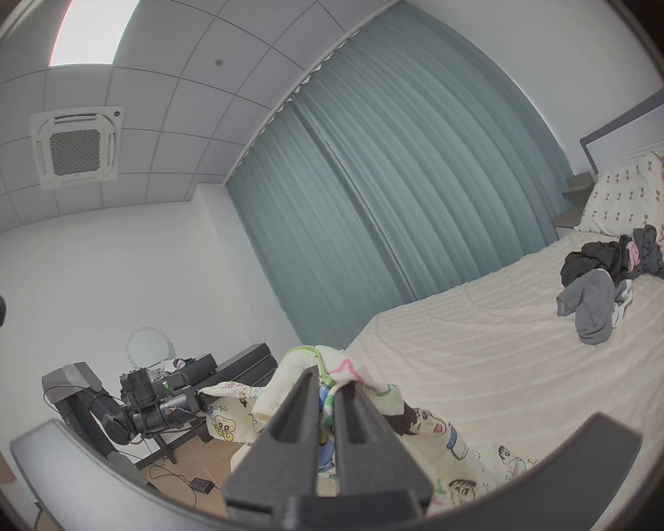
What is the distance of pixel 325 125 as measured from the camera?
170.4 centimetres

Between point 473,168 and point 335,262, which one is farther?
point 335,262

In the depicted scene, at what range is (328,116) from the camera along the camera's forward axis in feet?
5.463

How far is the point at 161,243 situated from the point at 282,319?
6.391 feet

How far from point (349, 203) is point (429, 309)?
1.154 meters

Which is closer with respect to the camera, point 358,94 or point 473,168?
point 473,168

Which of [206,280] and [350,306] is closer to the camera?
[350,306]

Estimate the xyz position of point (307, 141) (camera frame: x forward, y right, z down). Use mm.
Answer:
(1849, -251, -1305)

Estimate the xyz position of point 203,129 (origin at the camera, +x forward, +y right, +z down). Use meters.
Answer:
(1.629, -1.402, -1.517)

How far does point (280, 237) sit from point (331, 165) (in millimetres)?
1048

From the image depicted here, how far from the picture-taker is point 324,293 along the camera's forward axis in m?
2.173

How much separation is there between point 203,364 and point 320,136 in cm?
256.9

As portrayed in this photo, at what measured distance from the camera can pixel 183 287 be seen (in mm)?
2059

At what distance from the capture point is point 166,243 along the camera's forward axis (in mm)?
2075

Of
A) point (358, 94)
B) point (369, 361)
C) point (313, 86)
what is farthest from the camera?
point (313, 86)

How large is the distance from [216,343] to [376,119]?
9.697ft

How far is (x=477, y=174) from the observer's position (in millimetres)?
1211

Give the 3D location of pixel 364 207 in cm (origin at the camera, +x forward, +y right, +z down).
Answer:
(172.5, 29.7, -52.0)

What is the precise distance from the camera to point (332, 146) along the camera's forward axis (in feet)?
5.686

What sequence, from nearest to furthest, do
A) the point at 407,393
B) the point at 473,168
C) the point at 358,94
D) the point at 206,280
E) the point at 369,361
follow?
the point at 407,393, the point at 369,361, the point at 473,168, the point at 358,94, the point at 206,280

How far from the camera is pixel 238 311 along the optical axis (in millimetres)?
2359

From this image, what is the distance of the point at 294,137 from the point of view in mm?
1919

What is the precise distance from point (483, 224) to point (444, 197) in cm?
37.6
